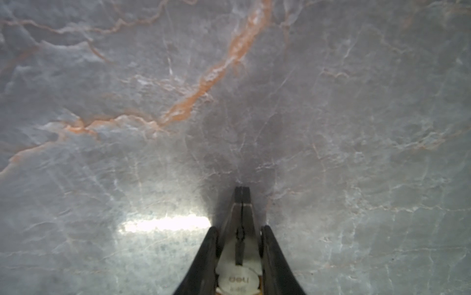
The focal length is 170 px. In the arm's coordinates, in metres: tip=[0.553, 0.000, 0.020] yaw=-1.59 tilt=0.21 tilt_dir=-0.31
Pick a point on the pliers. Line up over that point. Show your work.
Pliers: at (239, 264)
Going straight down, the gripper lands at: (237, 237)
Error right in the picture ≈ 0.000 m
Error up in the picture ≈ 0.000 m
Picture right, in the arm's axes = (cos(yaw), sin(yaw)) = (cos(-1.59), sin(-1.59)) = (-0.019, -1.000)
Picture up, in the arm's axes = (-sin(yaw), cos(yaw)) = (1.000, -0.019)
Move = error right × picture right + error up × picture up = 0.000 × (-0.019, -1.000) + 0.000 × (1.000, -0.019) = (0.000, 0.000) m
New position = tip + move = (0.553, 0.000) + (0.000, 0.000) = (0.553, 0.000) m
Distance to move = √(0.000² + 0.000²) = 0.000 m
Lined up before moving (within 0.02 m)? 0.000 < 0.02, so yes
